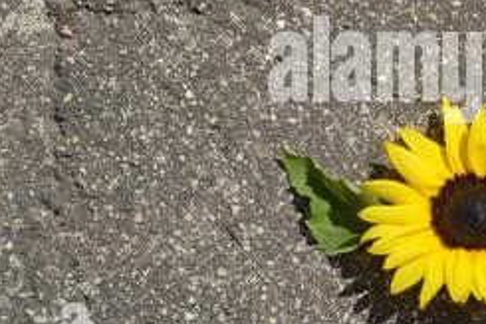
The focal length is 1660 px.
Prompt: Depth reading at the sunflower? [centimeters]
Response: Roughly 73.7 cm

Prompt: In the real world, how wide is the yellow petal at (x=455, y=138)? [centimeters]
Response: Roughly 1.1 cm

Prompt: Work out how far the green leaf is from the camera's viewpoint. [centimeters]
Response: Roughly 77.3 cm

